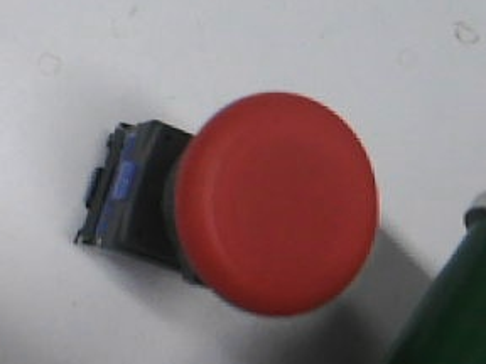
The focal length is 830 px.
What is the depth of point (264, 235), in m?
0.143
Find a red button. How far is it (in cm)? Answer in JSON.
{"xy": [274, 184], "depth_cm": 14.4}
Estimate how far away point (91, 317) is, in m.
0.206
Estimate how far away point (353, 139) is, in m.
0.152
